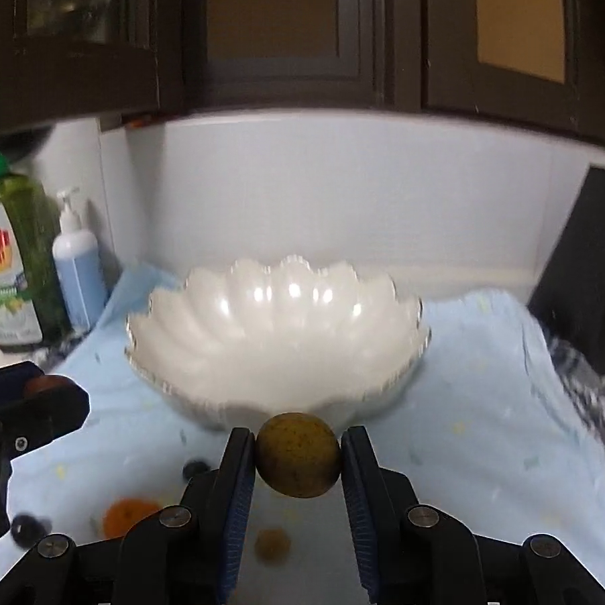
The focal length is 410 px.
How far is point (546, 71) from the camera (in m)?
0.447
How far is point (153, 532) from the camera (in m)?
0.071
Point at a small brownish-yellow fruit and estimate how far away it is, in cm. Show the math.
Pixel: (297, 457)
Edges: (298, 413), (298, 497)
Size in the image = 497 - 413 = 84 px
Real size ≈ 2.5 cm
Distance from the camera = focal length · real size / size in the image = 410 · 2.5 / 84 = 12.2 cm
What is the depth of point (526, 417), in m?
0.340
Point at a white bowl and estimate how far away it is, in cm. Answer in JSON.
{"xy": [252, 341], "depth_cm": 45.5}
